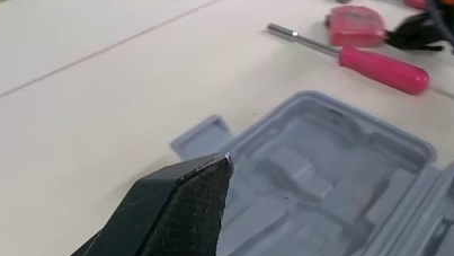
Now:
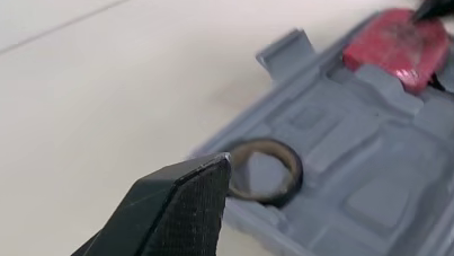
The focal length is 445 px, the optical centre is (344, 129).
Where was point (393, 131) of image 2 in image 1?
[298, 215]
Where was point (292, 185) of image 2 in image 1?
out of view
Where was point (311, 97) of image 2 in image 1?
hidden
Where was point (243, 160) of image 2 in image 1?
hidden
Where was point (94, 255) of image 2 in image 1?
on the gripper
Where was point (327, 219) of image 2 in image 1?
out of view
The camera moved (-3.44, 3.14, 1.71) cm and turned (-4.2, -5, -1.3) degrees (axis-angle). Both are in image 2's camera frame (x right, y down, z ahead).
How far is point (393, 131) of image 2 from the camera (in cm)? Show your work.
Match in image 1: (298, 215)
Lens distortion: small
Corrected for the turn = (298, 215) rotated by (4.2, 5, 1.3) degrees = (336, 181)
Shift in x = 336 - 393 = -57 px
Pixels from centre = 336 - 344 = -8 px
Depth = (focal length * move right - pixels from centre * move ahead) / shift = (445 * (-3.44) - (-8) * 1.71) / (-57) = (-1530.8 - (-13.68)) / (-57) = -1517.12 / (-57) = 26.6 cm
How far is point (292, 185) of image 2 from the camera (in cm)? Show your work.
Match in image 1: out of view, so can't triangulate
Depth: about 21.9 cm
